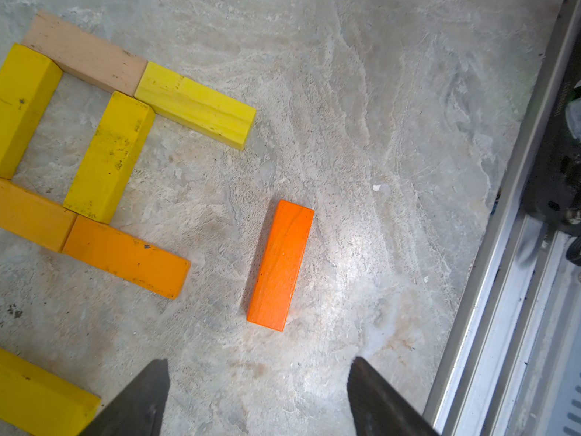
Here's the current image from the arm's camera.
For the fingers to line up with the tan block at (x=86, y=55), the hand should shift 132 mm left.
In this image, the yellow block at (x=4, y=124) sits on the gripper's left.
Straight-line range from the fingertips to the orange wooden block at (x=285, y=249): 99 mm.
To be level with the tan block at (x=86, y=55), the gripper must still advance 162 mm.
